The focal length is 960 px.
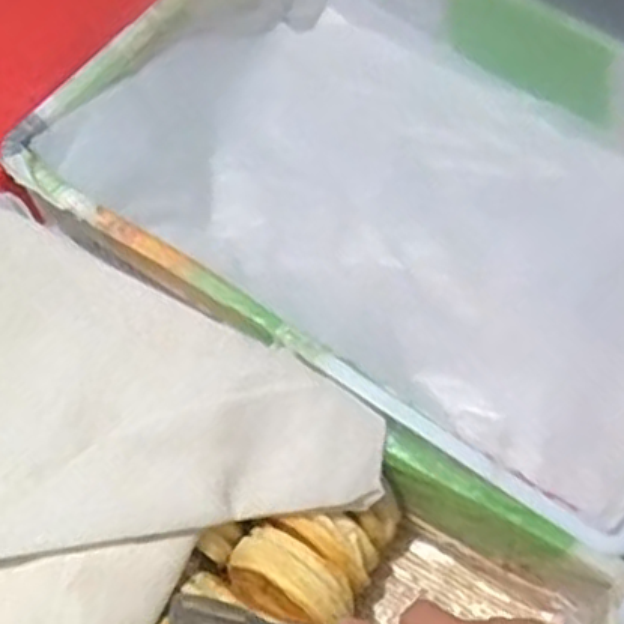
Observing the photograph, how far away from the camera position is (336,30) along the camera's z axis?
3.382 feet

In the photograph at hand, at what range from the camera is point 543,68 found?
3.035 feet

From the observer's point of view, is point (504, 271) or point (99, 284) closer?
point (99, 284)

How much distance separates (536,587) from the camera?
27.48 inches

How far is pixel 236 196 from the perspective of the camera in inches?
35.88

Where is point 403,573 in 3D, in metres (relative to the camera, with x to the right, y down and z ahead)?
(0.072, 0.206, 0.741)

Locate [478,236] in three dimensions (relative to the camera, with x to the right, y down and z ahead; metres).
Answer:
(0.154, -0.069, 0.890)

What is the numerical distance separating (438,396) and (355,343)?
0.299 ft

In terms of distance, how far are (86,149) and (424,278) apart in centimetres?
31.7

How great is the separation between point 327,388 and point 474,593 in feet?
0.669

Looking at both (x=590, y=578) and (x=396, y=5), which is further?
(x=396, y=5)

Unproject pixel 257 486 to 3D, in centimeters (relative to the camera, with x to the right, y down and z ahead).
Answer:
(-3.8, 12.2, 66.4)

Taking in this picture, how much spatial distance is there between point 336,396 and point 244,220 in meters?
0.270

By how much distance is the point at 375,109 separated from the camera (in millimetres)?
960

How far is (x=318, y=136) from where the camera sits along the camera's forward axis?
0.947 meters

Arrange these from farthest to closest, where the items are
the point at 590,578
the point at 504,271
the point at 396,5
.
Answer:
the point at 396,5 → the point at 504,271 → the point at 590,578

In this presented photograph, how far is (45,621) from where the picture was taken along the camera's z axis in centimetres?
62.3

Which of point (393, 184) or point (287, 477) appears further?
point (393, 184)

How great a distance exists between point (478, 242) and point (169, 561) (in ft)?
1.369

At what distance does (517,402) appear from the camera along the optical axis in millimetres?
807

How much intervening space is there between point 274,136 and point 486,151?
204 mm

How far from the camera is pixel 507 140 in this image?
0.930 meters

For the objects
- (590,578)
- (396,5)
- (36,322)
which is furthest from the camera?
(396,5)
